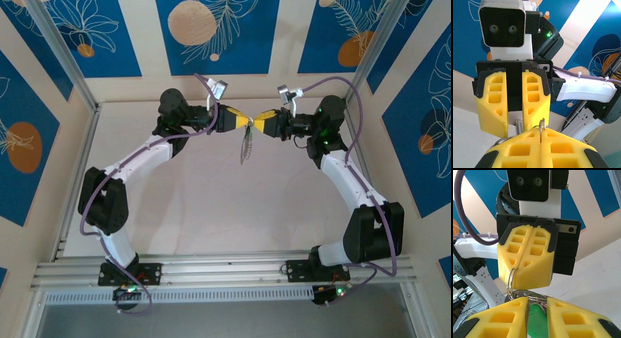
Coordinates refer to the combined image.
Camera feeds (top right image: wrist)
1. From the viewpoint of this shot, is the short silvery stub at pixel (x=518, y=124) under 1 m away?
yes
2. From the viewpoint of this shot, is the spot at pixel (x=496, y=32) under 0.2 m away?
yes
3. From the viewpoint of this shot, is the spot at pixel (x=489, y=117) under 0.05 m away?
no
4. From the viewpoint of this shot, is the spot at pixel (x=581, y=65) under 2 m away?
yes
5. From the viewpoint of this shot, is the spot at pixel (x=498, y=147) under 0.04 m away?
no
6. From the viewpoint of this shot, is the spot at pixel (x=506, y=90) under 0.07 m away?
no
